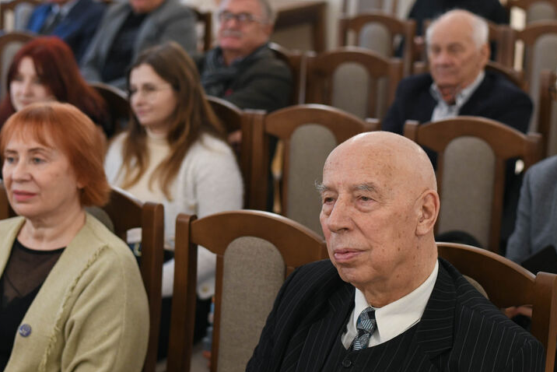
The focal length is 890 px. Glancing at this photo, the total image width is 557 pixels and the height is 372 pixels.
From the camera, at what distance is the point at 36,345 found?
1854 millimetres

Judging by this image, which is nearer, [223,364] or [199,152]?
[223,364]

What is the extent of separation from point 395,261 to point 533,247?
86 cm

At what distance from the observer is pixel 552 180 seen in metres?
2.12

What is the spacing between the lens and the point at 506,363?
50.2 inches

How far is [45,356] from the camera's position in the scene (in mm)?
1846

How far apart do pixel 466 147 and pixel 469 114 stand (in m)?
0.66

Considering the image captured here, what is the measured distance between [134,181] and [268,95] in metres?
0.87

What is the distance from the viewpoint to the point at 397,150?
1377mm

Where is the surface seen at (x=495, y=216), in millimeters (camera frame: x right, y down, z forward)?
(577, 82, 2356)

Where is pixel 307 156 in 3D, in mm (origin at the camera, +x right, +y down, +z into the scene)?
(85, -85, 2595)

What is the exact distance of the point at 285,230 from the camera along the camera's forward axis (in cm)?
176

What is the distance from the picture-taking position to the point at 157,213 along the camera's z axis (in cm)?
199

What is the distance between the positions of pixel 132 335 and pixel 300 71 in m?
1.98

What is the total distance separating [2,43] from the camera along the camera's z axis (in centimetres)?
421

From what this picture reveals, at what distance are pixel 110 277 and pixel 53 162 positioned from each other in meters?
0.29

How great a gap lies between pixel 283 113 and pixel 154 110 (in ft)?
1.33

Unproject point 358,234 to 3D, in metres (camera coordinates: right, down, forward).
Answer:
(0.12, 0.08, 1.37)

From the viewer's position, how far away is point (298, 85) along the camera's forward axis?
3.61 m

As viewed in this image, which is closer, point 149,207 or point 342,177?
point 342,177

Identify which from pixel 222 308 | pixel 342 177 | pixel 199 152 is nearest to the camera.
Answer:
pixel 342 177

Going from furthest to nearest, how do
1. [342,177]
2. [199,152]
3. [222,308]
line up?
[199,152]
[222,308]
[342,177]

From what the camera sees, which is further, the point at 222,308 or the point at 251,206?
the point at 251,206
